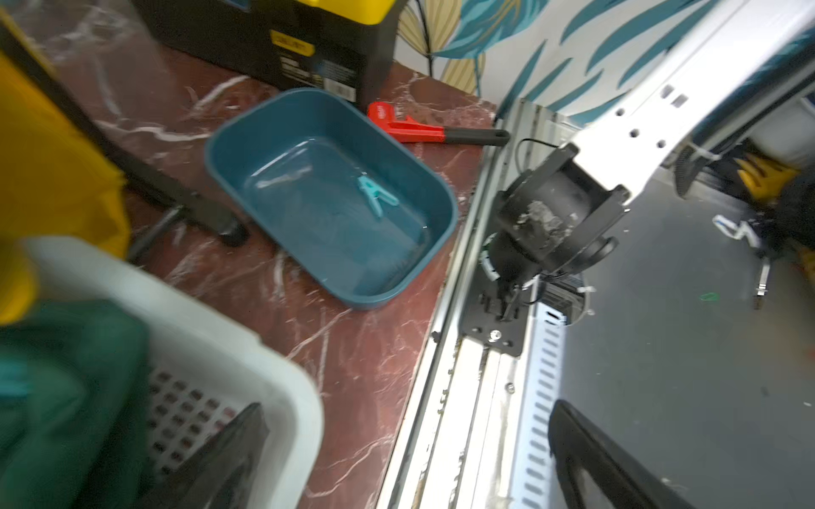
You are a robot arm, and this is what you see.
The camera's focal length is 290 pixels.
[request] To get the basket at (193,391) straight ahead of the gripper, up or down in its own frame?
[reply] In the end effector's frame, pointing straight at the basket at (193,391) requires the gripper to move down.
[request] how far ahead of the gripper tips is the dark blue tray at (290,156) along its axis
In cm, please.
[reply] Looks like 31.4 centimetres.
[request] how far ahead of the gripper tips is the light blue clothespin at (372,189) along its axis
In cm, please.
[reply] Looks like 28.7 centimetres.
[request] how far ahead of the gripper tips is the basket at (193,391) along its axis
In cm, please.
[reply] Looks like 10.5 centimetres.
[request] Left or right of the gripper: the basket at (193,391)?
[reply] From what I can see, left.
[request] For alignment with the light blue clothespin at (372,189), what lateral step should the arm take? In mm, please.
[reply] Just about 43 millimetres left.
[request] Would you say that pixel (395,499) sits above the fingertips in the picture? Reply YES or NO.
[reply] NO.
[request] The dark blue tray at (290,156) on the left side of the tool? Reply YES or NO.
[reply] YES
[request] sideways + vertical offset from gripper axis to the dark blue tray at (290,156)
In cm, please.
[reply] The gripper should go 14.8 centimetres left and 2.8 centimetres up.
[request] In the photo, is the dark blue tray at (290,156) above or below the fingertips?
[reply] The dark blue tray at (290,156) appears above the fingertips in the photo.
